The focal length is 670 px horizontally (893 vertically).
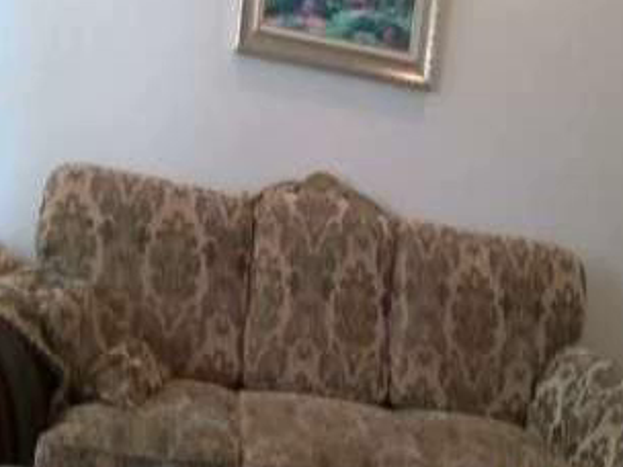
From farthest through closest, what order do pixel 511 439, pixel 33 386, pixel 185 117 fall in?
pixel 185 117
pixel 511 439
pixel 33 386

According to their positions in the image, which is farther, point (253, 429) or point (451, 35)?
point (451, 35)

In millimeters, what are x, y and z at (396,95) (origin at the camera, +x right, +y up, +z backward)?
(349, 425, -2734)

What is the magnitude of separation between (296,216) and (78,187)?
77.0 centimetres

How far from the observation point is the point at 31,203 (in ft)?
8.398

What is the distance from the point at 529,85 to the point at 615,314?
0.836 meters

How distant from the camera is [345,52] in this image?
2686 millimetres

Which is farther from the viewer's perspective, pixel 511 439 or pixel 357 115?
pixel 357 115

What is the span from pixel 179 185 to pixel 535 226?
148.9 cm

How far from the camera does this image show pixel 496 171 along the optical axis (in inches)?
110.08

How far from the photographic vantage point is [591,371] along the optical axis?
226.7 cm

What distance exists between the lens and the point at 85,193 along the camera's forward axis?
2.304m

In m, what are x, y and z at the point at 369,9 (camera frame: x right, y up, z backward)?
(0.237, 0.678, -2.701)

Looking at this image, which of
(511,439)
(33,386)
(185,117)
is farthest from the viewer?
(185,117)

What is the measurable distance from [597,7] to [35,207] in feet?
7.771

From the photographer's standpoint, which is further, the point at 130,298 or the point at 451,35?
the point at 451,35

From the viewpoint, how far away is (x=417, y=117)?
274.9 centimetres

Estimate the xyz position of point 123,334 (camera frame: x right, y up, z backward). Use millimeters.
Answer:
(-588, -238, -2076)

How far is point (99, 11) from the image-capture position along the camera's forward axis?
2570 millimetres

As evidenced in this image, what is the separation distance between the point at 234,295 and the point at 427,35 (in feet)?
3.691

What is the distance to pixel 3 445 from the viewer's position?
1.717 metres

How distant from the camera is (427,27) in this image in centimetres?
272.2

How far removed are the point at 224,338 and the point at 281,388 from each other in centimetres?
24.1
